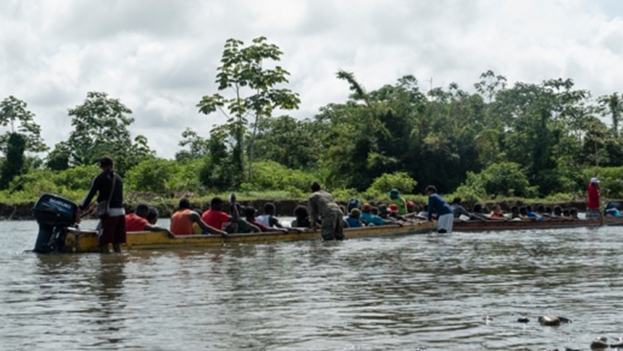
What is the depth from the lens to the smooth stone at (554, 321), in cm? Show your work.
Opposite edges: (538, 320), (571, 320)
True size across the view ≈ 31.0 cm
Apparent size = 571 − 538 = 33 px
Focal length ≈ 820 px
Distance = focal length × true size / apparent size = 820 × 31.0 / 33 = 770.3 cm
